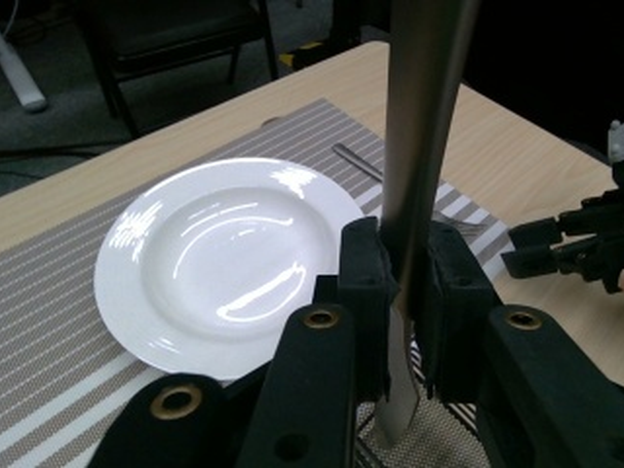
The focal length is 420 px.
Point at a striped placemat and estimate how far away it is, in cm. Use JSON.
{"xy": [45, 377], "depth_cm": 29.4}
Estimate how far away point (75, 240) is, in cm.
36.7
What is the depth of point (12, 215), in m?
0.380
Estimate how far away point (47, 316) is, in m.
0.321
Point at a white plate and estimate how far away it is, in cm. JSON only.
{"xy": [221, 246], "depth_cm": 36.5}
